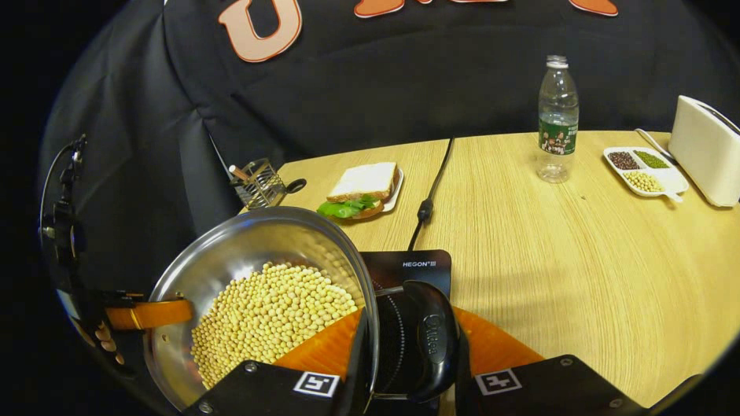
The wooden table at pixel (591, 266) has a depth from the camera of 7.7 inches.
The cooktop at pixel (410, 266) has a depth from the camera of 9.3 inches.
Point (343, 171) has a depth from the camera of 21.8 inches.
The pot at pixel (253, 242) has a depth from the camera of 9.1 inches.
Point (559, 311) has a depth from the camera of 7.1 inches.
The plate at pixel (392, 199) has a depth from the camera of 15.4 inches.
